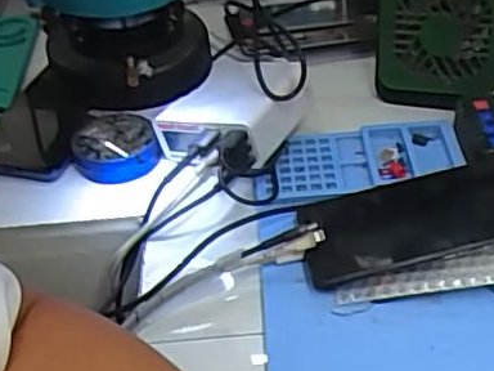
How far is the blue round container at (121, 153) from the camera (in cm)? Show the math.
Opposite edges: (71, 148), (161, 149)
Real span: about 6.8 cm
Span in the image = sqrt((161 - 71)^2 + (149 - 148)^2) = 90 px
Focal length: about 720 px
Distance = focal length * real span / span in the image = 720 * 6.8 / 90 = 54.4 cm
